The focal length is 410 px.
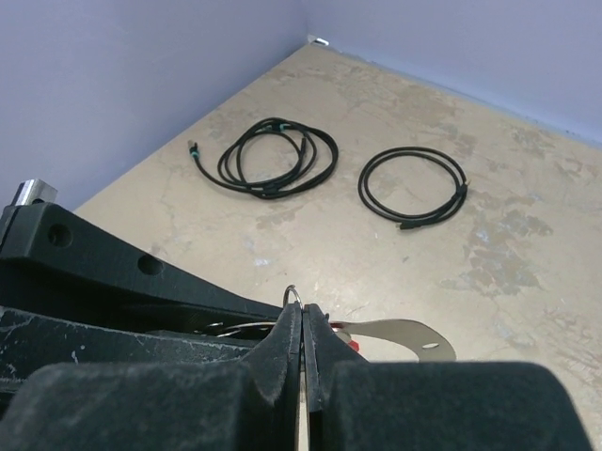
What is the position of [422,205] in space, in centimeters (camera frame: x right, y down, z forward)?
(17.4, -2.9, 58.0)

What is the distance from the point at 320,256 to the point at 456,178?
0.24 m

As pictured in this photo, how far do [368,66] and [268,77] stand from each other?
0.657 feet

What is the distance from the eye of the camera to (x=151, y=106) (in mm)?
721

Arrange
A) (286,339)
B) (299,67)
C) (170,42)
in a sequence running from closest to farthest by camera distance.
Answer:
(286,339) → (170,42) → (299,67)

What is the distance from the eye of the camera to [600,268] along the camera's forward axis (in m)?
0.48

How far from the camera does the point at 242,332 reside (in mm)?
175

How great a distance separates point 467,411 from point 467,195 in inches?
23.45

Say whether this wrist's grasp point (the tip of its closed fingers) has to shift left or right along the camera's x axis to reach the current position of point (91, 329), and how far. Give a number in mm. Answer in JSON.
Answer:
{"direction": "left", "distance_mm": 69}

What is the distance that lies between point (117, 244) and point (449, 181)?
0.54 metres

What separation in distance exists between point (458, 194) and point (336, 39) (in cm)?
48.8

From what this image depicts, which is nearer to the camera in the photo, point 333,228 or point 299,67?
point 333,228

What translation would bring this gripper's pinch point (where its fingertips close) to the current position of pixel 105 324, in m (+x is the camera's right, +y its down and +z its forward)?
(-0.075, 0.009, 0.007)

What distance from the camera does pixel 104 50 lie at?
619 mm

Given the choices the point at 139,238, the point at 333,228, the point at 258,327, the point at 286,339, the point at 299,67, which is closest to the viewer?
the point at 286,339

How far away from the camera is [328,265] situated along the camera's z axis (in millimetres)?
542

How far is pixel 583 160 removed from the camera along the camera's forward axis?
1.931 ft

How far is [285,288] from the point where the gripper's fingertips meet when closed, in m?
0.38

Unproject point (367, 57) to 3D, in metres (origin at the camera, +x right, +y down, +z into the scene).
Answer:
(0.135, -0.340, 0.827)

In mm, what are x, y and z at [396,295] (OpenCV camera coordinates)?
(118, 87, 502)

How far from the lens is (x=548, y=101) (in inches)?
25.37

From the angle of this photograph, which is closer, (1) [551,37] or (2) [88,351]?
(2) [88,351]

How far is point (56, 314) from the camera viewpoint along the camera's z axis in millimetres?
142

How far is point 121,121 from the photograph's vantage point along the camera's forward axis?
691mm

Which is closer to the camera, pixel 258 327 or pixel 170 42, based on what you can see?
pixel 258 327

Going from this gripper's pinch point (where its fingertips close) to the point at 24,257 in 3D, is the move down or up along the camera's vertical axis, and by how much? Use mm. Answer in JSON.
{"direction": "up", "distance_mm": 18}

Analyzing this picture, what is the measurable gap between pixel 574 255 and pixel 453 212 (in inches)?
6.07
